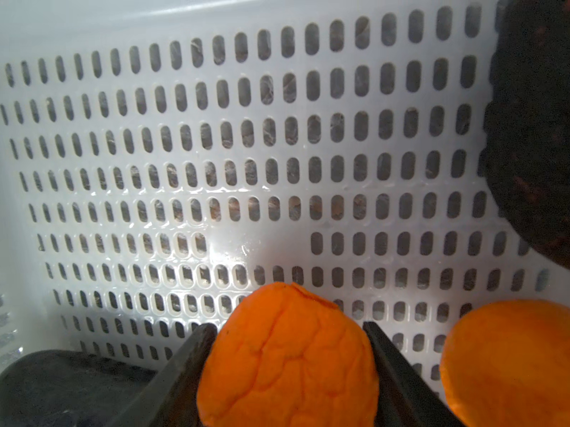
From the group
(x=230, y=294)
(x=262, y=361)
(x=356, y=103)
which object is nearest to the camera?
(x=262, y=361)

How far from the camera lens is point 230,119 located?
0.106 m

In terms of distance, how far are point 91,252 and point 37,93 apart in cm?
7.9

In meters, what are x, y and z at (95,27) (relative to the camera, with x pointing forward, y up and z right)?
(0.101, 0.075, -0.081)

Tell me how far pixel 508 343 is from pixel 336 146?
0.089 meters

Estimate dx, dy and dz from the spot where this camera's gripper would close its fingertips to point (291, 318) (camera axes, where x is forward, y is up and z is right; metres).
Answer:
(-0.017, 0.015, 0.002)

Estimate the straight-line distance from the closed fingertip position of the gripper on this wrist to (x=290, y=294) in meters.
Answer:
0.023

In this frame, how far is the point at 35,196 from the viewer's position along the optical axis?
0.130 meters

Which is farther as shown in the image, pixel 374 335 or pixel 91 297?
pixel 91 297

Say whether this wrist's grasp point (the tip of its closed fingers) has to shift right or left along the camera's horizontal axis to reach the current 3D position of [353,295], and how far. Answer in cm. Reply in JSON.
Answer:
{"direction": "right", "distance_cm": 3.4}

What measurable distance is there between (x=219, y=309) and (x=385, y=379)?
87 mm

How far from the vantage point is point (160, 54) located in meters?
0.101

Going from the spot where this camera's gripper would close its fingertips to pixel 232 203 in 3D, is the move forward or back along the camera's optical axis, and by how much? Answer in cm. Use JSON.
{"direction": "forward", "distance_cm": 2.3}

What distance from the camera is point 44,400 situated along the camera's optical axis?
11.8 cm

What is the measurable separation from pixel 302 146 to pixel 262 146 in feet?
0.060

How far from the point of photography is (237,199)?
0.386ft

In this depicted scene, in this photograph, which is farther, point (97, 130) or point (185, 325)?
point (185, 325)

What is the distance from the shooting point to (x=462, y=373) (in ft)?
0.290

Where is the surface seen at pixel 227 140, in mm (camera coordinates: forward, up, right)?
(112, 32, -27)

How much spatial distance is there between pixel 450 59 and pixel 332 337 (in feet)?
0.333

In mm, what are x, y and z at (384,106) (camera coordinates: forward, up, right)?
(95, 40, 40)

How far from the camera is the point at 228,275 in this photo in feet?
0.416

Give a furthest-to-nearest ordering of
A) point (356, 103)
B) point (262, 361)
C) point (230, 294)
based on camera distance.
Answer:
point (230, 294) → point (356, 103) → point (262, 361)

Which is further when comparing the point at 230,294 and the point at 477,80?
the point at 230,294

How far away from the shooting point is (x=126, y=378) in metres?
0.127

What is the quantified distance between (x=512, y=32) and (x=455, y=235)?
2.83 inches

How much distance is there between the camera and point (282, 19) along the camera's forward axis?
90 millimetres
